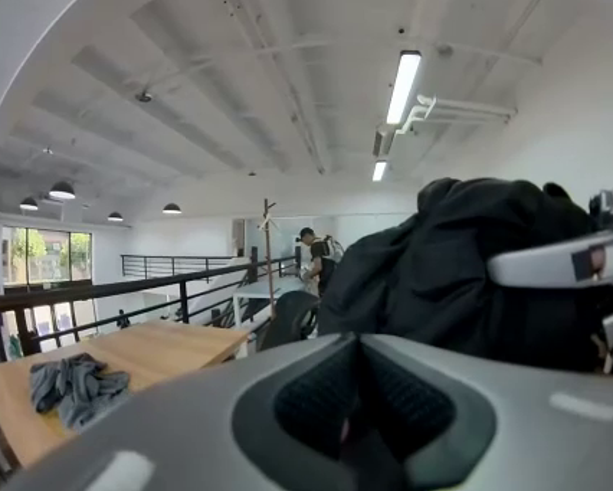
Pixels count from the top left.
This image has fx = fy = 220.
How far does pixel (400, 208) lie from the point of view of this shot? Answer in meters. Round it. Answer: 5.78
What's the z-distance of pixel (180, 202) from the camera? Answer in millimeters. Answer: 6887
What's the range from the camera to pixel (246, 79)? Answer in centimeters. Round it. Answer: 265
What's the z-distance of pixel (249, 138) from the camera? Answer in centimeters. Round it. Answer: 425
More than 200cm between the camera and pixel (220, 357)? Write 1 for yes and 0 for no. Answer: 0
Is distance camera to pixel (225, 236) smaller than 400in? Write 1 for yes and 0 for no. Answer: 1
